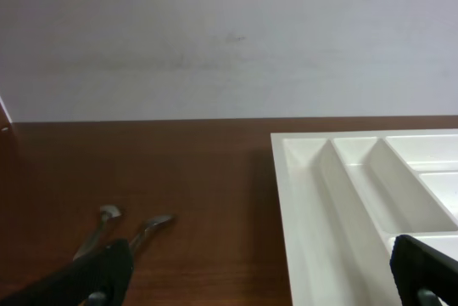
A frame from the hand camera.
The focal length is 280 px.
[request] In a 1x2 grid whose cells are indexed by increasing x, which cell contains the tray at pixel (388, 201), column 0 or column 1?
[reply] column 1
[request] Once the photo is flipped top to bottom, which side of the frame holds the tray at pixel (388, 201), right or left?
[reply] right
